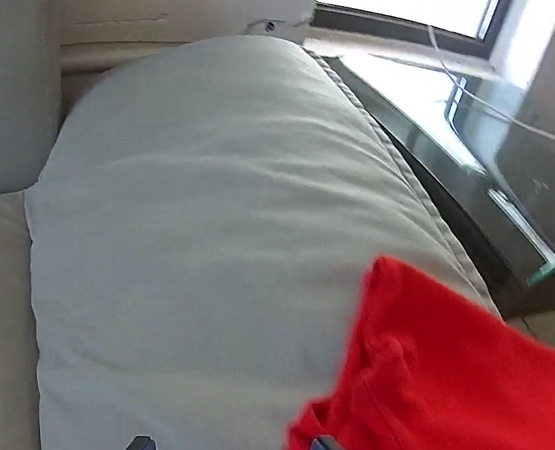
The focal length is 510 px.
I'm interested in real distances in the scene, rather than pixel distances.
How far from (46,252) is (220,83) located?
0.238 m

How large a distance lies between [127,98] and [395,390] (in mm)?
382

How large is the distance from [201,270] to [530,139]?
65.3 centimetres

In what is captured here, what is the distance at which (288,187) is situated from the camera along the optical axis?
37.3cm

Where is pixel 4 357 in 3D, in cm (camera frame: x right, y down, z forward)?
(-20.3, 9.2, 32.7)

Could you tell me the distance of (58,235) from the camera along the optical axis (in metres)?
0.362

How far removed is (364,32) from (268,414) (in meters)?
0.783

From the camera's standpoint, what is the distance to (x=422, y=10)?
889 mm

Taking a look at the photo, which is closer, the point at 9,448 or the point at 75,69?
the point at 9,448

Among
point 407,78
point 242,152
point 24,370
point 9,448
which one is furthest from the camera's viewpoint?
point 407,78

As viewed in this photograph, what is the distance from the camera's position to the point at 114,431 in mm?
245

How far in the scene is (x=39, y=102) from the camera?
482mm

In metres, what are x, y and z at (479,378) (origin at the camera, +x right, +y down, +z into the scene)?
(0.109, 0.077, 0.245)

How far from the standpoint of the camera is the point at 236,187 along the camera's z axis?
369 mm

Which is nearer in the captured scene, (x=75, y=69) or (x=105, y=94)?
(x=105, y=94)

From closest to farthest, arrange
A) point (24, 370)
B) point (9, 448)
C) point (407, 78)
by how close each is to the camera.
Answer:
point (9, 448) → point (24, 370) → point (407, 78)

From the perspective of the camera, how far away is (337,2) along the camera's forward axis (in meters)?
0.820

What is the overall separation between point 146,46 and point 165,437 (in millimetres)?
540

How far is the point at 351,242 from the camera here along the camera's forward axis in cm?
34.1

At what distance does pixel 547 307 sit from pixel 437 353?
1.420 feet

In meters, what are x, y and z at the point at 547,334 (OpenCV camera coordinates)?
(0.544, 0.195, 0.895)

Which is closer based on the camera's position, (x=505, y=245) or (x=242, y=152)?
(x=242, y=152)

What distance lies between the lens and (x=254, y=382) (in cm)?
26.2
